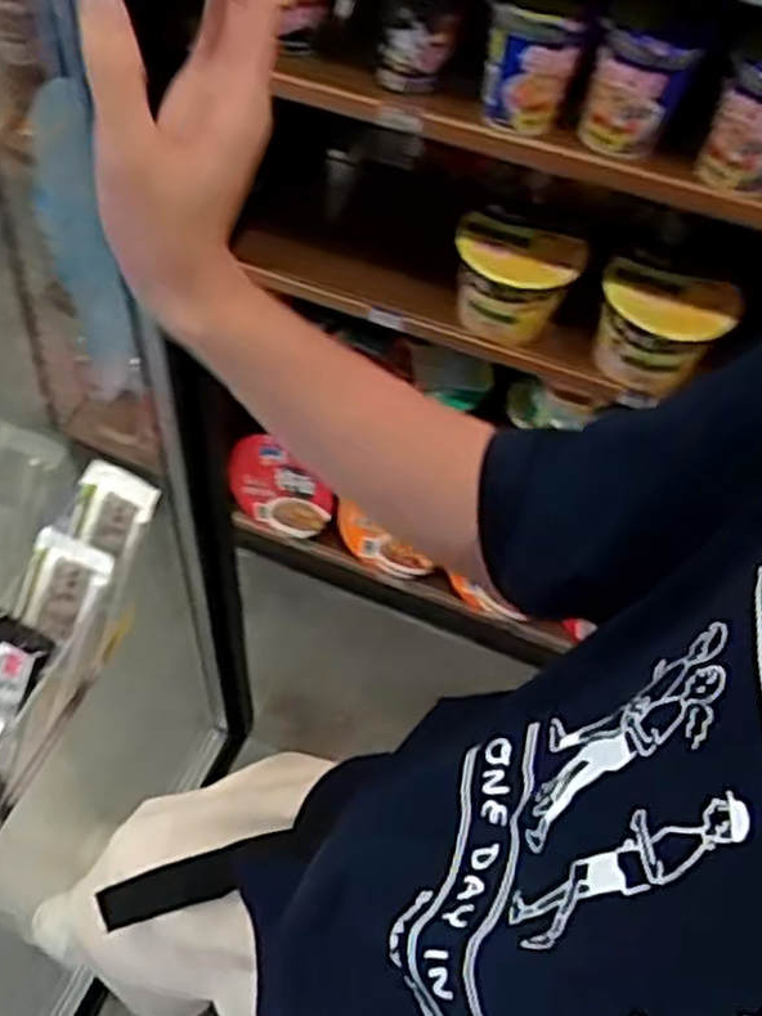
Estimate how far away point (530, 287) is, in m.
1.005
